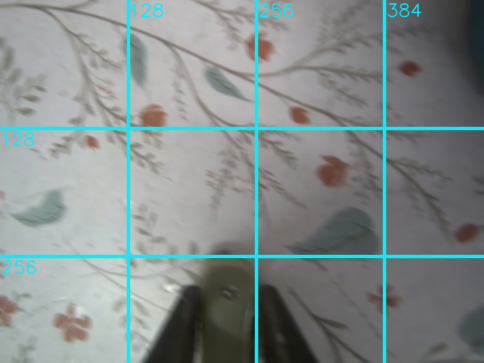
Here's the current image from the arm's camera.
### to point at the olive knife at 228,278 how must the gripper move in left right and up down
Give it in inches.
left 0.0 in and up 0.5 in

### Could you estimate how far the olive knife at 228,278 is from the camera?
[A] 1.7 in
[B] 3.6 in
B

